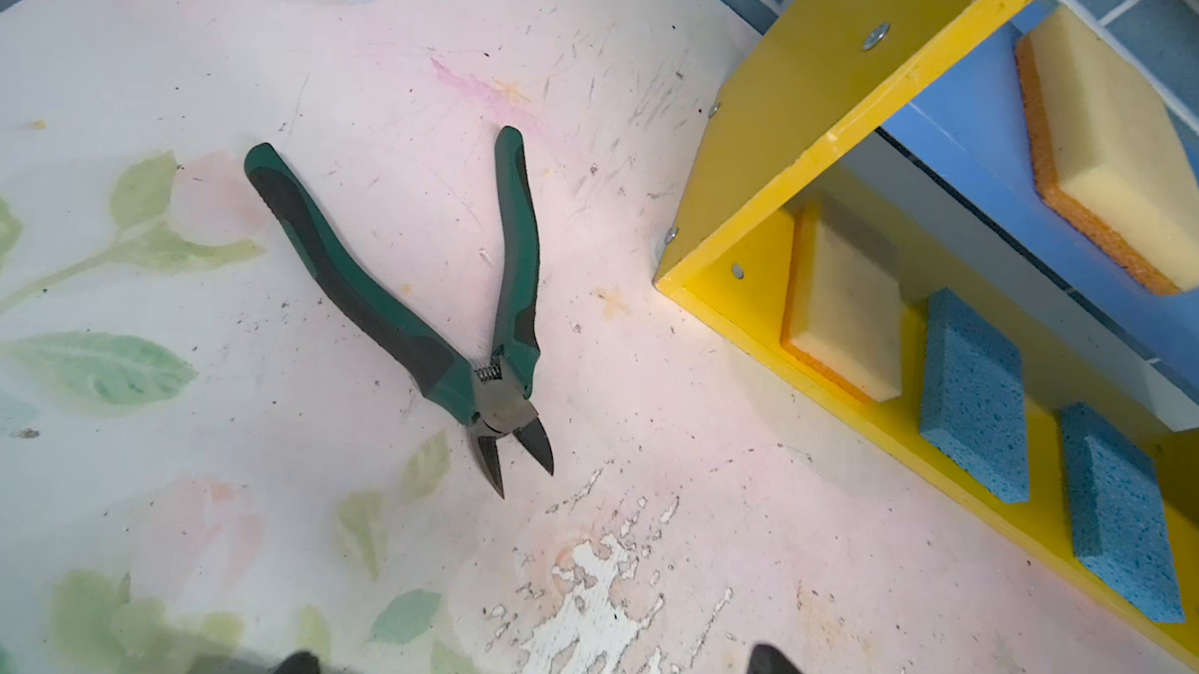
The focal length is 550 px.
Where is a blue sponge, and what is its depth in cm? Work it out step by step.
Pixel: (971, 413)
Edges: (966, 304), (976, 479)
Apparent size = sqrt((976 - 966)^2 + (479 - 304)^2) = 175 px
True size: about 12.0 cm
Distance from the camera = focal length * true size / apparent size = 550 * 12.0 / 175 = 37.7 cm
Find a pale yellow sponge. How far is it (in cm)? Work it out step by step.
Pixel: (844, 299)
Edges: (842, 386), (843, 206)
Apparent size = sqrt((843 - 842)^2 + (386 - 206)^2) = 180 px
True size: about 11.5 cm
Distance from the camera = focal length * true size / apparent size = 550 * 11.5 / 180 = 35.1 cm
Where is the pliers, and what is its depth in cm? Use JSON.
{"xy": [486, 393], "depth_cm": 23.9}
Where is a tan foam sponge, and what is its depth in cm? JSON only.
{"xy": [1115, 175], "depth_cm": 20.0}
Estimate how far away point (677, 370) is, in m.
0.30
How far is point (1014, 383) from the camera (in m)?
0.38
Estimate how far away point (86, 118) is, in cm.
23.0
